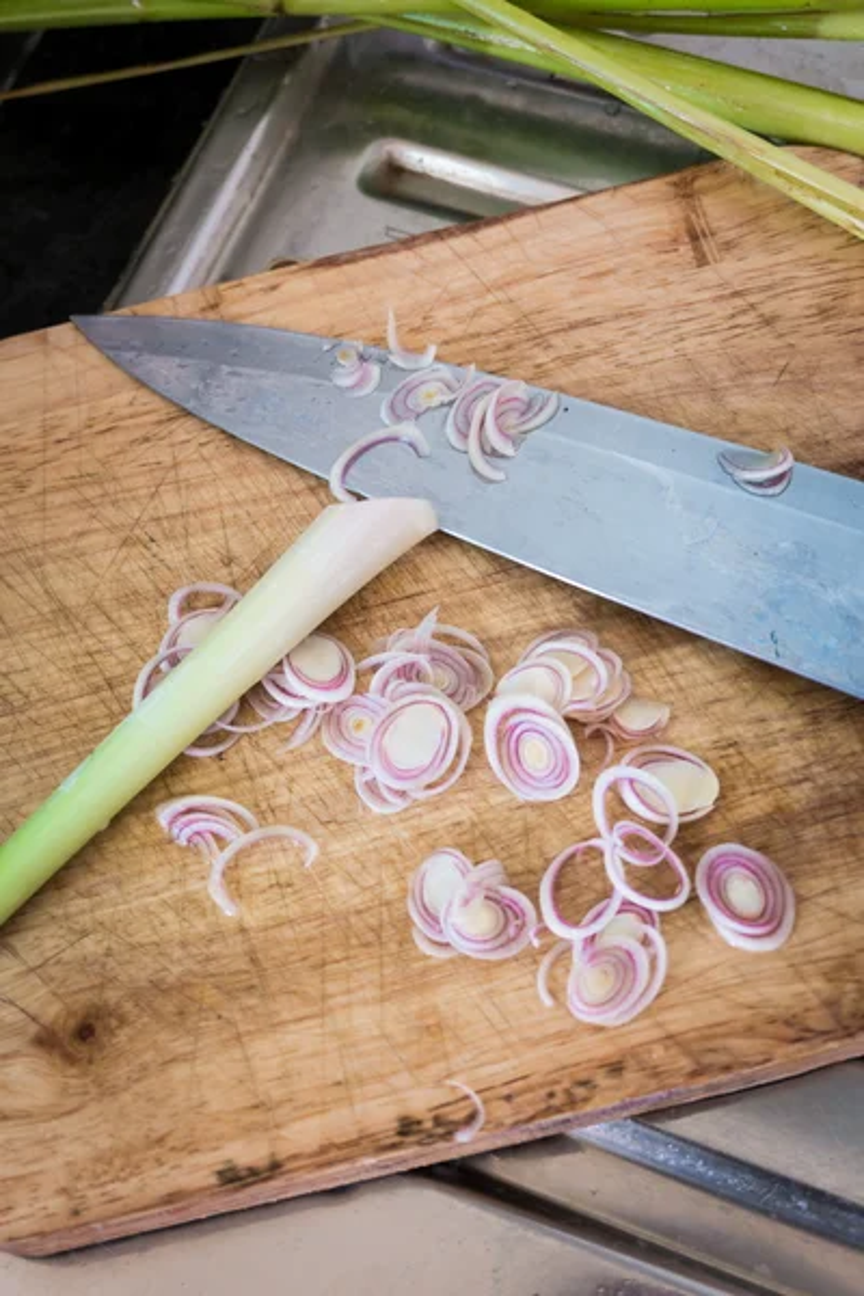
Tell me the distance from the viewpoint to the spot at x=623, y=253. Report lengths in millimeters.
The spot at x=623, y=253 sits about 352 millimeters away.
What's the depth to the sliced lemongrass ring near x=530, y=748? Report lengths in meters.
About 0.318 meters from the camera.
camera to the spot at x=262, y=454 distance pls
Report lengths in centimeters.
Approximately 34.7 centimeters.
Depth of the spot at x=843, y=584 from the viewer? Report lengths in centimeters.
Looks like 31.9 centimeters.
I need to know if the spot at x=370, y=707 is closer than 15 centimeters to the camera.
no
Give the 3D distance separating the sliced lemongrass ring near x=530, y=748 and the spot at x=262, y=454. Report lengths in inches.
Best guess: 2.8 inches.
